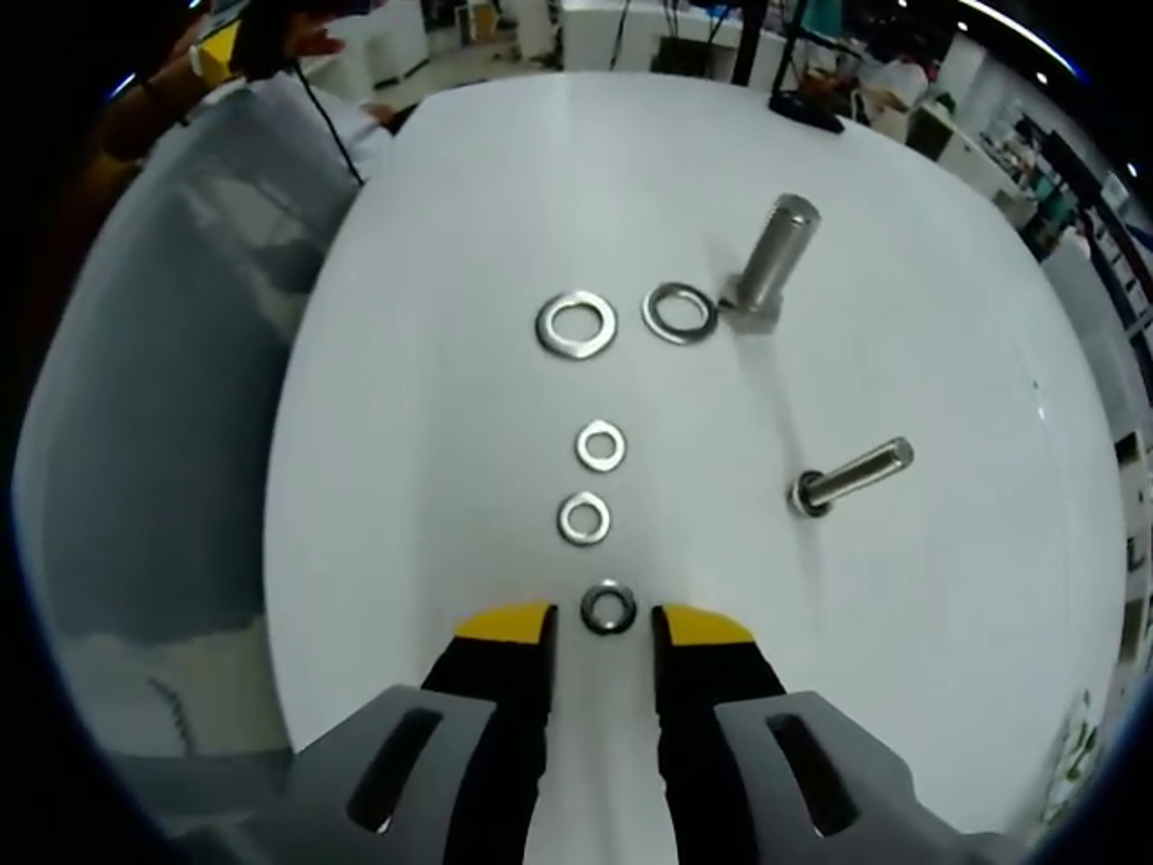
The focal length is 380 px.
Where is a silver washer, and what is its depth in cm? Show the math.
Location: (562, 346)
Edges: (535, 326), (615, 326)
Apparent size = 615 − 535 = 80 px
Actual size ≈ 3.4 cm
Depth = focal length × actual size ÷ apparent size = 380 × 3.4 ÷ 80 = 16.1 cm
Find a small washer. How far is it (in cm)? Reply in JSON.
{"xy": [602, 626], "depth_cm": 11.8}
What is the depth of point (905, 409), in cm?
14.9
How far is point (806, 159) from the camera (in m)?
0.240
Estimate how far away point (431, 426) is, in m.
0.145
